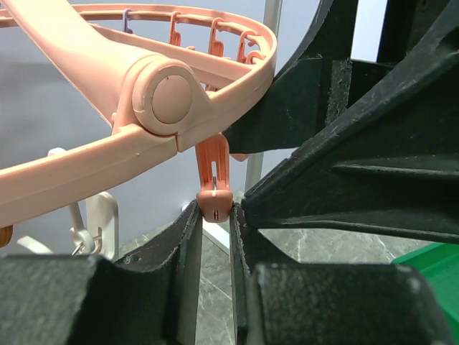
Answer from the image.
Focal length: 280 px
Are the gripper fingertips closer than 4 centimetres to the small pink plastic clip seen at 214,198? (Y/N)
Answer: Y
